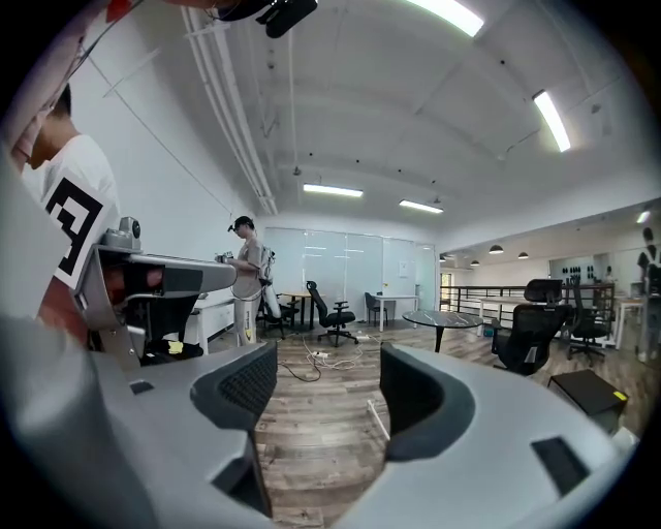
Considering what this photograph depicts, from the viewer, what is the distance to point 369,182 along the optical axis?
3.533 metres

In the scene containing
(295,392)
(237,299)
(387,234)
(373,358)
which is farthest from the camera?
(387,234)

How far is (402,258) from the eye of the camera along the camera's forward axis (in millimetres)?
4320

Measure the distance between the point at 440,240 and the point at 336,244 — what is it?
3.554 m

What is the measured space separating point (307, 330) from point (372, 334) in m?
1.297

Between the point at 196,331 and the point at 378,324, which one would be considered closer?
the point at 196,331

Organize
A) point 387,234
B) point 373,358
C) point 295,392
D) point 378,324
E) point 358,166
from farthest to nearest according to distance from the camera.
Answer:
point 387,234 > point 378,324 > point 358,166 > point 373,358 > point 295,392

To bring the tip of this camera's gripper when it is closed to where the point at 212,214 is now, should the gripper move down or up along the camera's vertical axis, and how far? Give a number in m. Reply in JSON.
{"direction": "up", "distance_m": 0.822}

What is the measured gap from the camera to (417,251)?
4.452m

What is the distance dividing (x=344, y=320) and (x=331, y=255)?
196.3cm

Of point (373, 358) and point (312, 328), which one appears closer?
point (373, 358)

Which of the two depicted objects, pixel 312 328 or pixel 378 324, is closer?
pixel 312 328

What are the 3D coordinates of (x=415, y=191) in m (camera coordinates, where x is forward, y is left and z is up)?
(3.630, -2.262, 2.062)

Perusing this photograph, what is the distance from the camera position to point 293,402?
3.345 ft

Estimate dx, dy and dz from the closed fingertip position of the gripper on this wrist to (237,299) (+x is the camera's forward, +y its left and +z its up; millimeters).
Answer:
(1373, 975, -264)

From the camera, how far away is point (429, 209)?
10.454 ft

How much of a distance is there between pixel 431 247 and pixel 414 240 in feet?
2.389

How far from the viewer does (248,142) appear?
59.06 inches

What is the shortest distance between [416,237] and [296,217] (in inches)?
141.88

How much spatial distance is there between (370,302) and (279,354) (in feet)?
7.743

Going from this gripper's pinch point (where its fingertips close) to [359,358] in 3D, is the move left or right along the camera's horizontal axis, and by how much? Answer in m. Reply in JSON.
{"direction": "right", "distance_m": 0.392}

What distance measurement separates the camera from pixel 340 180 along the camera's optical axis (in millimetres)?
3524

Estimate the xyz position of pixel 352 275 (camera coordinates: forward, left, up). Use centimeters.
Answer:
(402.3, -56.5, -17.1)

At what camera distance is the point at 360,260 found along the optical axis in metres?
4.088

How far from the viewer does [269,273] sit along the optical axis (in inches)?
66.15

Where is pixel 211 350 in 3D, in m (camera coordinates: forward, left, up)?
(1.625, 1.579, -1.082)

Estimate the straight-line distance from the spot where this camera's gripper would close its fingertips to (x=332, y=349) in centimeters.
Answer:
231.6
